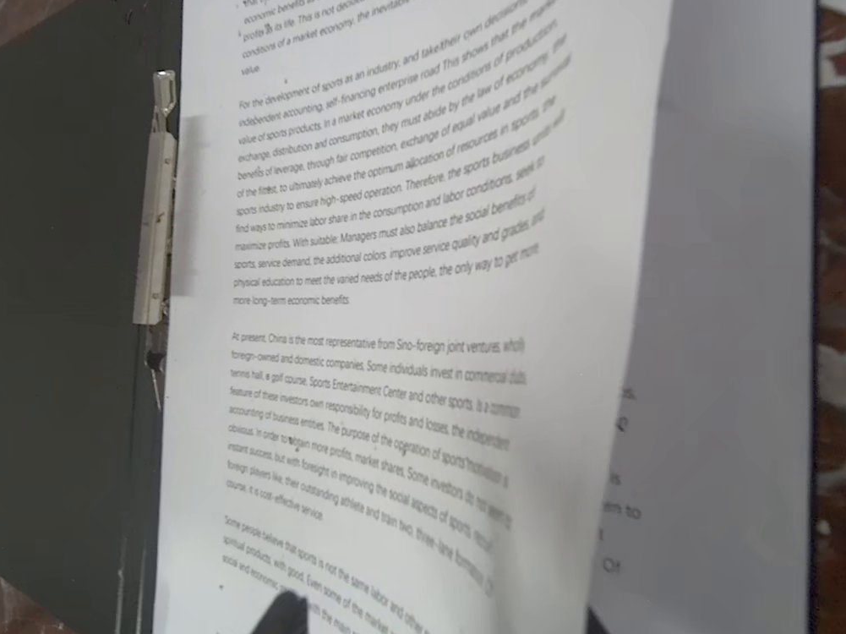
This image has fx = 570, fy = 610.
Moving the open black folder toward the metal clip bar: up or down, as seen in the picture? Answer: Up.
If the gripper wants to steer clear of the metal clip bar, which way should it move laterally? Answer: Right.
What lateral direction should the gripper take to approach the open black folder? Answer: Left.
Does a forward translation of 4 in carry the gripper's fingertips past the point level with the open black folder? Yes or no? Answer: No.
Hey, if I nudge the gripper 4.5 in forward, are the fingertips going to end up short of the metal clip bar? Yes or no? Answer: Yes.
